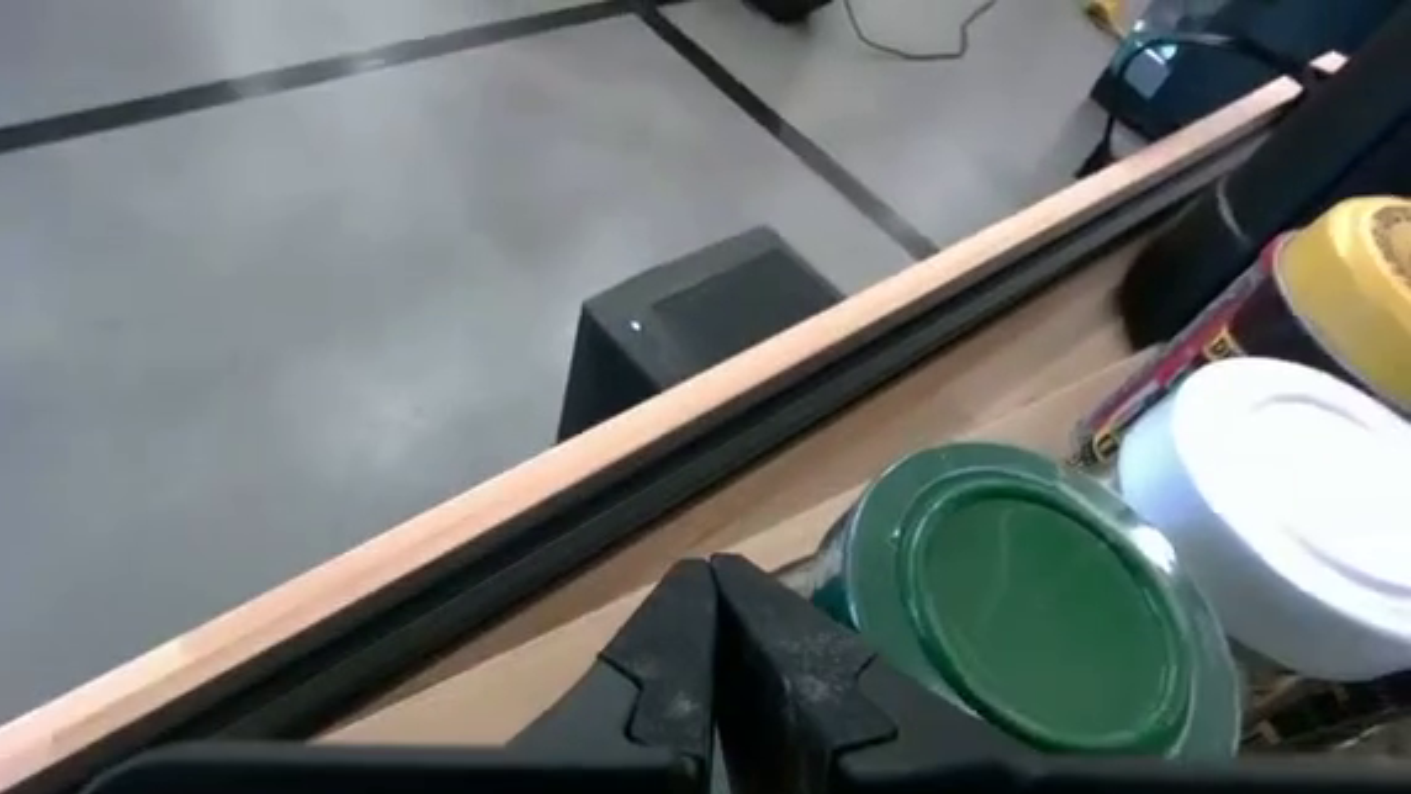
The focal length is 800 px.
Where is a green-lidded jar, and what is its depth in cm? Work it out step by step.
Location: (997, 570)
Opposite edges: (861, 500), (1240, 712)
Span in the image = √((1240 − 861)² + (712 − 500)²) = 434 px
Physical span ≈ 4.6 cm
Distance from the camera = focal length × physical span ÷ span in the image = 800 × 4.6 ÷ 434 = 8.5 cm
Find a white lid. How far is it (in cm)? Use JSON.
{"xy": [1266, 459], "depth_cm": 10.5}
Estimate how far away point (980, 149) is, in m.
2.011
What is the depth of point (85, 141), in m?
1.456
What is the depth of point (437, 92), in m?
1.744
